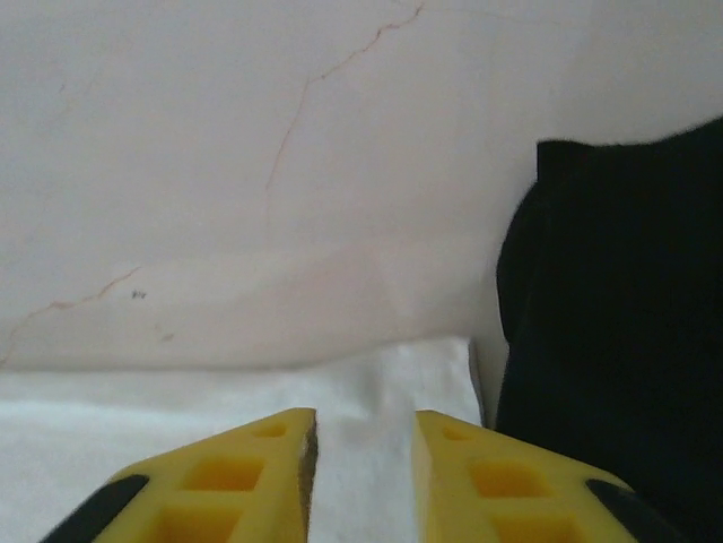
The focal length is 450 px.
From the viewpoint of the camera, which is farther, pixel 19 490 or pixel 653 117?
pixel 19 490

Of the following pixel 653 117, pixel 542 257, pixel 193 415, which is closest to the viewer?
pixel 542 257

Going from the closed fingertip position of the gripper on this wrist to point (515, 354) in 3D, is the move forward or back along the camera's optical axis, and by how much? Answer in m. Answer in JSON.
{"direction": "forward", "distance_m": 0.044}

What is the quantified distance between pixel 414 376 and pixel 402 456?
31mm

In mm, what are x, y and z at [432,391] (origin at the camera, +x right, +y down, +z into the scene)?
(28, 46, 168)

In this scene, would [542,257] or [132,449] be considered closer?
[542,257]

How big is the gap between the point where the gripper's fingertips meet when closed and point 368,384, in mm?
80

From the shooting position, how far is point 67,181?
0.679 feet

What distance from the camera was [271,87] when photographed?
0.19 meters

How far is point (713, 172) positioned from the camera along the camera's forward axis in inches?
4.70

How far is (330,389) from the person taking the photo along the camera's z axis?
176 millimetres

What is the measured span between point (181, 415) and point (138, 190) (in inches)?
3.98

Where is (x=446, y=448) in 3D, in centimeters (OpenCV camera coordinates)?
(1.5, 2.9, 7.3)

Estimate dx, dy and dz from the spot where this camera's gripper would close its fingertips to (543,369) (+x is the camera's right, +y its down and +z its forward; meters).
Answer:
(0.052, -0.006, 0.033)

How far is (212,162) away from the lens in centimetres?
19.3

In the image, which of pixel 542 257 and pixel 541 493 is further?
pixel 542 257

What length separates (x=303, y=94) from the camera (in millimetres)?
188

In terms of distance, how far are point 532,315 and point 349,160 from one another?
0.09 m

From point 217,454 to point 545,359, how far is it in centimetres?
9.5

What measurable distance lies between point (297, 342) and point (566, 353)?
10.1cm

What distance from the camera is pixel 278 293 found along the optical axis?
18.3 cm

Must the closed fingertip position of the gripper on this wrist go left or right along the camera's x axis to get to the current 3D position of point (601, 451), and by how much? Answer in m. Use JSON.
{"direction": "right", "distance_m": 0.059}

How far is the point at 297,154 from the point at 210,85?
0.05 meters

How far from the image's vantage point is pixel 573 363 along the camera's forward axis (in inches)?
4.69

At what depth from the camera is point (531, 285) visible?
139 mm

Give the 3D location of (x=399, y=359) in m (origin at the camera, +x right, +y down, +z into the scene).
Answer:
(0.015, 0.034, 0.172)

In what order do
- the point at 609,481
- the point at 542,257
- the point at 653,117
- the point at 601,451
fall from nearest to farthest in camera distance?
the point at 609,481 → the point at 601,451 → the point at 542,257 → the point at 653,117
